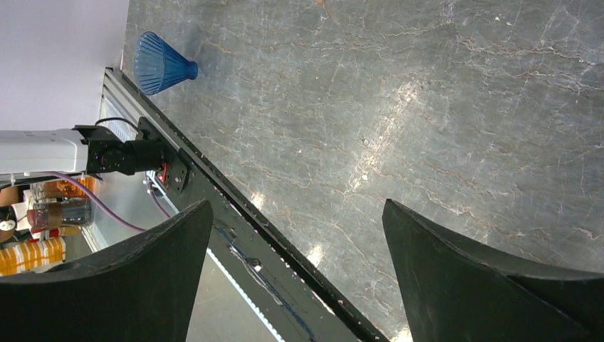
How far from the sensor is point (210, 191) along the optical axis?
21.52 inches

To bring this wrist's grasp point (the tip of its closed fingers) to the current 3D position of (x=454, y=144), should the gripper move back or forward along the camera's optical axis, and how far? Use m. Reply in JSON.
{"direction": "forward", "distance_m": 0.147}

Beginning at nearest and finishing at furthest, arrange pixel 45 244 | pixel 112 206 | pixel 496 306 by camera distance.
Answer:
pixel 496 306 → pixel 112 206 → pixel 45 244

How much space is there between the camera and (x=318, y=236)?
16.28 inches

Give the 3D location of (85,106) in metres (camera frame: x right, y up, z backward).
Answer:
(-0.551, 0.167, -0.778)

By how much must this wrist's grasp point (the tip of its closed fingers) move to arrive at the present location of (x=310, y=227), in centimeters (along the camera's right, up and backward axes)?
(1.6, -5.8, -26.9)

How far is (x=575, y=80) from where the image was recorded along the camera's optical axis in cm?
23.7

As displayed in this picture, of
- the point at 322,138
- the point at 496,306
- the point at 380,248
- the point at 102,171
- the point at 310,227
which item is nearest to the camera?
the point at 496,306

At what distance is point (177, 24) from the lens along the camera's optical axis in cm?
54.7

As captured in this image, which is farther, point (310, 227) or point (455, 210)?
point (310, 227)

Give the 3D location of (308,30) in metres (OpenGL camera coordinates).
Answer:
(0.010, 0.176, -0.380)

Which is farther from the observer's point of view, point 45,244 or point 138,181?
point 45,244

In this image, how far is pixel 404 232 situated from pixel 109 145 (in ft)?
1.773

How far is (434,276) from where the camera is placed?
0.094 meters

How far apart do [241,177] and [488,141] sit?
34.5 centimetres

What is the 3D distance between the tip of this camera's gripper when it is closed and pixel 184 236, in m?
0.055

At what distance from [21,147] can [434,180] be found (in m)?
0.542

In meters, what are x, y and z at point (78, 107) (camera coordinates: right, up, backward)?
(-0.561, 0.163, -0.768)

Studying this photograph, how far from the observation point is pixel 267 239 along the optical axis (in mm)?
480

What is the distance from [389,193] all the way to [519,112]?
143 millimetres

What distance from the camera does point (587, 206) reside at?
0.242 m

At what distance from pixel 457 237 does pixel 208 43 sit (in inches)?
20.02

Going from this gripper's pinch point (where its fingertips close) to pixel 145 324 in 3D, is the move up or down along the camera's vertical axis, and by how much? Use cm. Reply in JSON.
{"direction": "down", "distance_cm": 2.6}

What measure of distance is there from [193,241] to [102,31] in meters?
0.797

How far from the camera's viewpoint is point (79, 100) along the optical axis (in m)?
0.760

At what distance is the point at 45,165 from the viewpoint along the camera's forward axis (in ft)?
1.490

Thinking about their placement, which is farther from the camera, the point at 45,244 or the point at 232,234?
the point at 45,244
